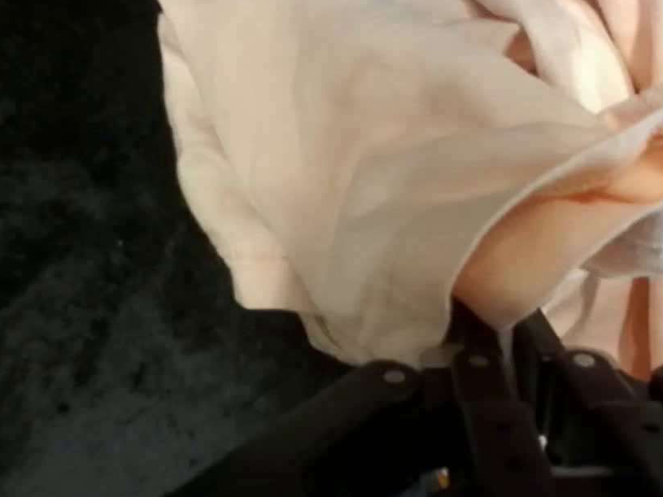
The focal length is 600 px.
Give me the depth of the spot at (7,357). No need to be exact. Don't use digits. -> twenty-one centimetres
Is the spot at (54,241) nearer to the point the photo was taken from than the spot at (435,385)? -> no
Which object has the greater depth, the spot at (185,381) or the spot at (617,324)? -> the spot at (185,381)
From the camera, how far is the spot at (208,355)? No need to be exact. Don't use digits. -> twenty-two centimetres
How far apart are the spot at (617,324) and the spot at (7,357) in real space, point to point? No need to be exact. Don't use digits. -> twenty centimetres
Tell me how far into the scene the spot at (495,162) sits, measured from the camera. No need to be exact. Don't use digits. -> thirteen centimetres
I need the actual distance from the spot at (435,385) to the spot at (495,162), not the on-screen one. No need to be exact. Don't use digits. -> five centimetres
